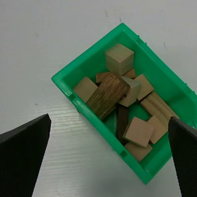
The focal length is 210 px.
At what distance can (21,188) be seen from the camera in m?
0.112

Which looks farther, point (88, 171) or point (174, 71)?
point (174, 71)

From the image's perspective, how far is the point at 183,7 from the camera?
361 millimetres

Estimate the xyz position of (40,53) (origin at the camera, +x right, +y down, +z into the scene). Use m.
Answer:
(-0.093, -0.072, 0.336)

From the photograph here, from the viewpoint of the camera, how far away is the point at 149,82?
30.1cm

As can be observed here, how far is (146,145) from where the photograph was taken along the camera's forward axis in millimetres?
250

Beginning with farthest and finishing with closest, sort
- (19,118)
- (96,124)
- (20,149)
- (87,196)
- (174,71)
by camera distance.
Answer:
(174,71) → (19,118) → (87,196) → (96,124) → (20,149)

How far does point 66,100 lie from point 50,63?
67mm

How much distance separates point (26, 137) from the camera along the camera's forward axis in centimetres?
11.7

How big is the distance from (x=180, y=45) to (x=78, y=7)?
7.51 inches

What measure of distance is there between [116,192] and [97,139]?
8.0 centimetres

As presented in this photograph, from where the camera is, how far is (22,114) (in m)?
0.316

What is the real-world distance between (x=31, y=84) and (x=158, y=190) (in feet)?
0.816

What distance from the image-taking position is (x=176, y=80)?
0.251 metres

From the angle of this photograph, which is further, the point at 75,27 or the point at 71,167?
the point at 75,27

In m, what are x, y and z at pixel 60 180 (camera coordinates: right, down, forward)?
(-0.053, 0.117, 0.297)

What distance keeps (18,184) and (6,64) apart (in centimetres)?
26.4

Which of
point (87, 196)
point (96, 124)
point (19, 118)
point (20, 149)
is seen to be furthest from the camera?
point (19, 118)

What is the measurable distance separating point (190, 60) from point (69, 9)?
228 mm

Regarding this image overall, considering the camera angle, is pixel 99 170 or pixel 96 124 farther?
pixel 99 170

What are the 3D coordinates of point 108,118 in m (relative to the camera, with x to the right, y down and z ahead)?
(0.015, 0.030, 0.311)

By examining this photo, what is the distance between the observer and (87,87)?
0.293m

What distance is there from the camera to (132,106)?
0.318 metres
